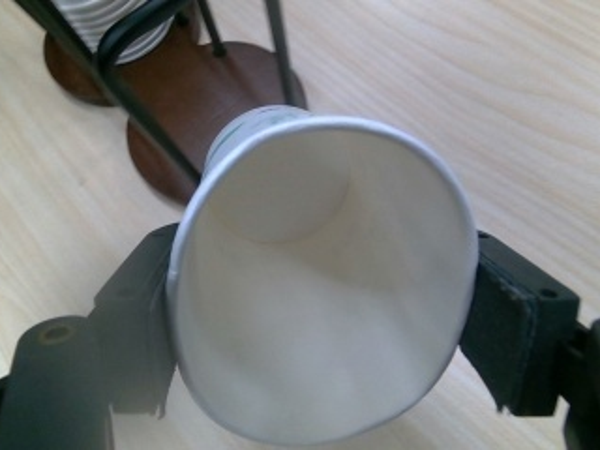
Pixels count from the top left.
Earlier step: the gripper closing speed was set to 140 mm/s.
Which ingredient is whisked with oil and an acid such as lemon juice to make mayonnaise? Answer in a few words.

Egg yolk

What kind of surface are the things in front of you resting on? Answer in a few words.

A light wood-grain surface

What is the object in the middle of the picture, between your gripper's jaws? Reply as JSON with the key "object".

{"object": "paper cup"}

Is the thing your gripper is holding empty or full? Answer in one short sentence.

It is empty.

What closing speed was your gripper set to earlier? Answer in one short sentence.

The gripper closing speed was set to 140 mm/s.

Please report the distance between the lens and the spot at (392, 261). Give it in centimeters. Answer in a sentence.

Measured from the camera, the spot at (392, 261) is 10.6 cm away.

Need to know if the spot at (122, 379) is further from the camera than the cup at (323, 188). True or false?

false

